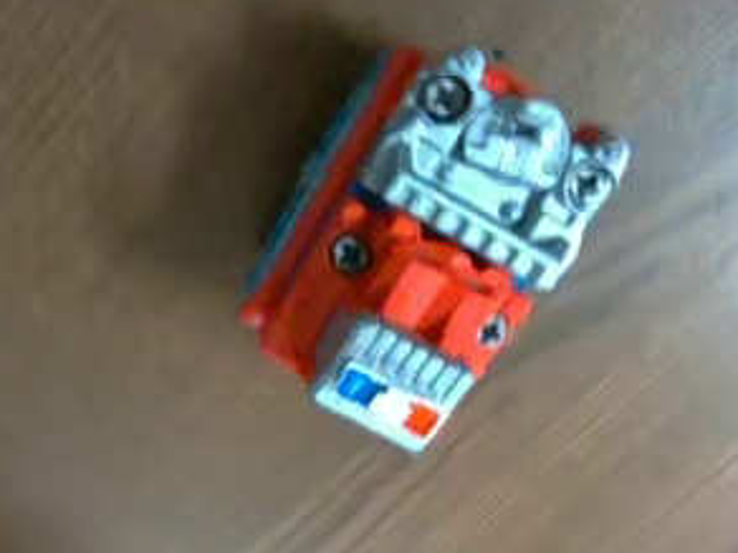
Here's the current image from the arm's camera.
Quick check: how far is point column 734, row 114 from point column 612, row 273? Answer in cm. My estimate is 5.9 centimetres.
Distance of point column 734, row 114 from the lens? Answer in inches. 10.2 inches from the camera.
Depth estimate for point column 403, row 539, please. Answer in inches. Estimated at 11.8 inches.
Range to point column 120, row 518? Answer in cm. Around 29.0 centimetres.
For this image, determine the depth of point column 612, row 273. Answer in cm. The depth is 27.2 centimetres.
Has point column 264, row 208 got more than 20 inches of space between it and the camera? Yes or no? No
